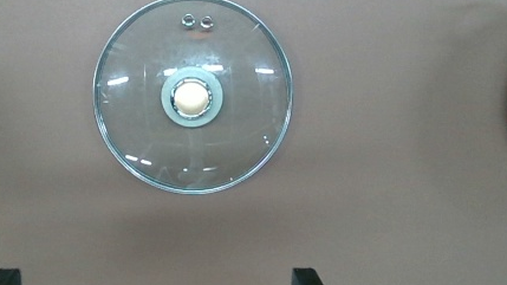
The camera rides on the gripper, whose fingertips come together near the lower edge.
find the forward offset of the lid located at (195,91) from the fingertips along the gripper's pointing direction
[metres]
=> 0.340m.
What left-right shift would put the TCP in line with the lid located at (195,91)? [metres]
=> Right: 0.019m.
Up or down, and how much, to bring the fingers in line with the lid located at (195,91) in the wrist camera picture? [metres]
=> Up: 0.048m.
